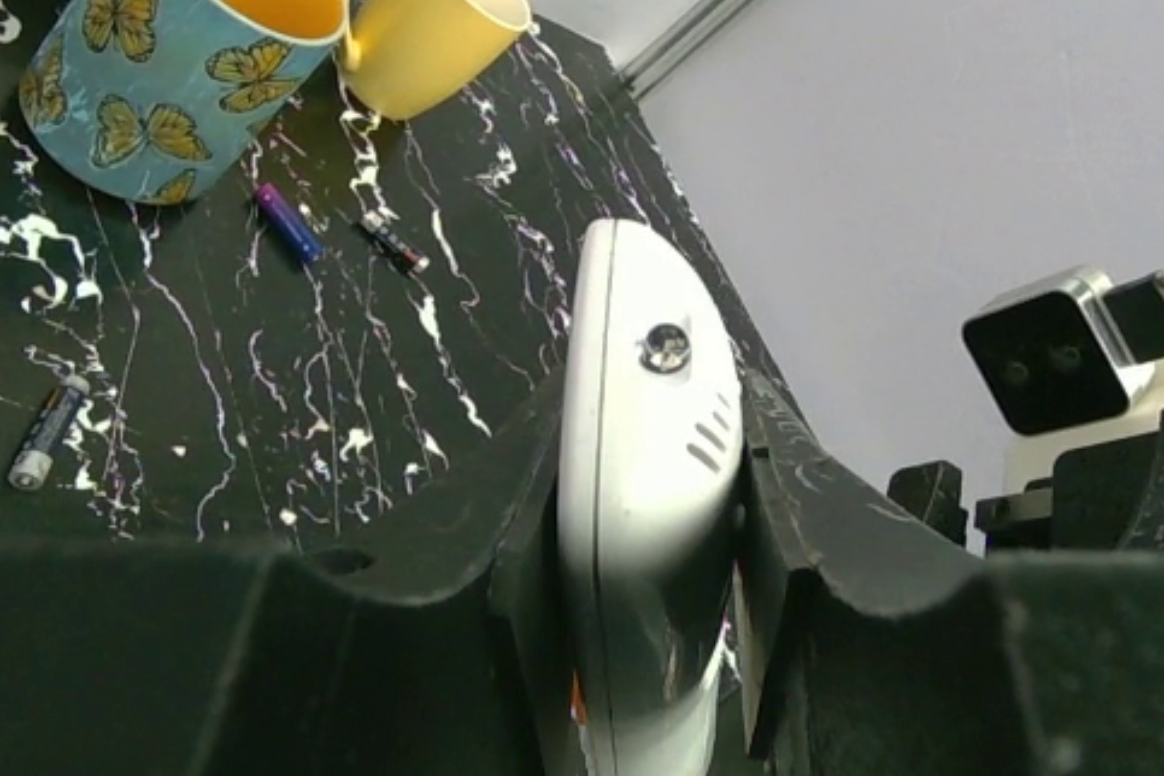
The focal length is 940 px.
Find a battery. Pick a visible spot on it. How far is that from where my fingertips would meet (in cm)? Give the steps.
Where the fingertips would meet: pixel (656, 396), depth ≈ 14.9 cm
Battery: pixel (34, 456), depth ≈ 30.3 cm
Forward = object depth - fingertip depth = 30.3 - 14.9 = 15.4 cm
Right of the fingertips ≈ -20.5 cm
Down from the fingertips ≈ 4.0 cm
Distance = √(forward² + right² + down²) = √(15.4² + (-20.5)² + 4.0²) = 26.0 cm
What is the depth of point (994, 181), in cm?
79.8
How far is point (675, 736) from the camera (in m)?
0.108
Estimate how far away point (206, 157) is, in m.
0.391
